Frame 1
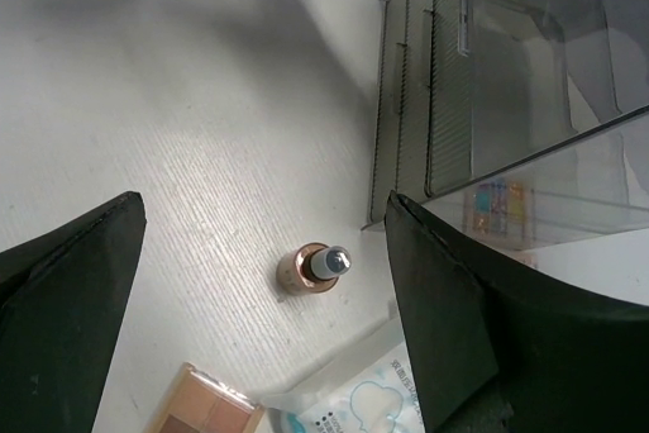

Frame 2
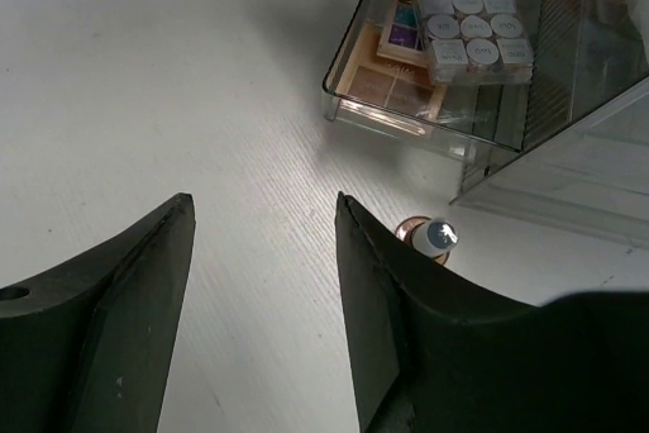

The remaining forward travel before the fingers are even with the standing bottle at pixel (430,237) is 5.2 centimetres.
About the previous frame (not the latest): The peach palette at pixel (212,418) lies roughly 27.7 centimetres from the fingertips.
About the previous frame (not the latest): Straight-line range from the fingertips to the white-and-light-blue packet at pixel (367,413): 26.3 centimetres.
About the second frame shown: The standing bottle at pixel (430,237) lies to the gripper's right.
